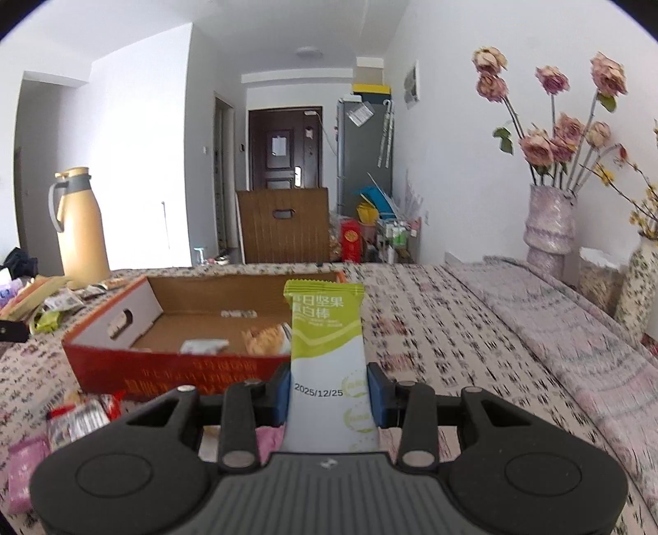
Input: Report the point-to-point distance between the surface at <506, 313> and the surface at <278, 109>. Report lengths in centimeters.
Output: 481.2 centimetres
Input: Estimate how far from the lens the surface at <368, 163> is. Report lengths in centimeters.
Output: 287.7 centimetres
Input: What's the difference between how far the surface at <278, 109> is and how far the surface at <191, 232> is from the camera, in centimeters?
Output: 134.2 centimetres
